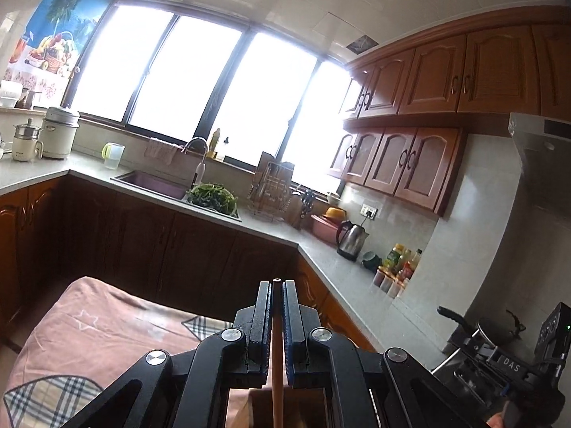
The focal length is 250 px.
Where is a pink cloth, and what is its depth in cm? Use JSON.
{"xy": [99, 329], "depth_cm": 36.1}
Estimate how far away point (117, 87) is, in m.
1.492
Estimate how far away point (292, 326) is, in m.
0.084
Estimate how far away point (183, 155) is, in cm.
161.3
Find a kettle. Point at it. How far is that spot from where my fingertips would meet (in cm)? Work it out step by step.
Where the fingertips would meet: pixel (273, 289), depth: about 13.1 cm
Kettle: pixel (348, 246), depth: about 152.6 cm
Ahead = object depth - fingertip depth = 152.6 - 13.1 = 139.5 cm
Right of the fingertips: about 48.2 cm
Down from the fingertips: about 10.4 cm
Distance = sqrt(ahead^2 + right^2 + down^2) = sqrt(139.5^2 + 48.2^2 + 10.4^2) = 148.0 cm
